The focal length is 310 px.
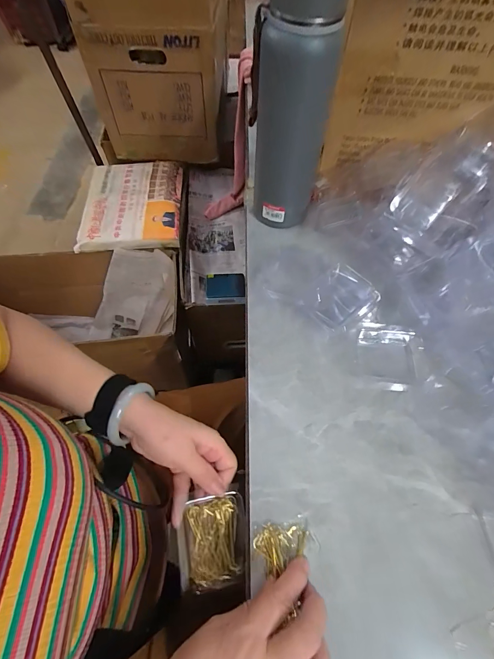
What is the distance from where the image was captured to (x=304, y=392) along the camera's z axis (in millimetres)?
351

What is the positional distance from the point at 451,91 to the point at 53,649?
65.1 cm

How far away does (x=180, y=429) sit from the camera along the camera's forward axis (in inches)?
12.06

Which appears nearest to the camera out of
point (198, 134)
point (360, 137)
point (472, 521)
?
point (472, 521)

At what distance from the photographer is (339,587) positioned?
25.8 centimetres

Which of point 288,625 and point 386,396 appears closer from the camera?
point 288,625

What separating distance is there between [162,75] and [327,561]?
3.551 ft

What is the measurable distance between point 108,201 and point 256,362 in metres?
0.810

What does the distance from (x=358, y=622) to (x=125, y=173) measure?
3.770 feet

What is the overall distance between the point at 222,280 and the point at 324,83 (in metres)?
0.562

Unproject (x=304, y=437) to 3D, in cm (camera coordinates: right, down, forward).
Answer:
(5.9, 11.4, 32.3)

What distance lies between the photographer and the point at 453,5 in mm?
331

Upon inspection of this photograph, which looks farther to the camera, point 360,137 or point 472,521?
point 360,137

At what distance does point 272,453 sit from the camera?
315mm

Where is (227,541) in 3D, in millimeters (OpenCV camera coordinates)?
(-20, 212, 303)

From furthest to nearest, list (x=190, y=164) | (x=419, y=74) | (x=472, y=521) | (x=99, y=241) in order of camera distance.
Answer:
(x=190, y=164), (x=99, y=241), (x=419, y=74), (x=472, y=521)

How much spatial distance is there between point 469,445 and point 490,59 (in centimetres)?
42.2

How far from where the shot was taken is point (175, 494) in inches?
12.53

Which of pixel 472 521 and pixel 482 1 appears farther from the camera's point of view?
pixel 482 1

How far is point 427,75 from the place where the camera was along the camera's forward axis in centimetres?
38.3

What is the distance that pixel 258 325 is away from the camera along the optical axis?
0.394m

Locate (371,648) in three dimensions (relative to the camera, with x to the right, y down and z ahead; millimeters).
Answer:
(100, 257, 240)

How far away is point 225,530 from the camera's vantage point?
1.010 ft
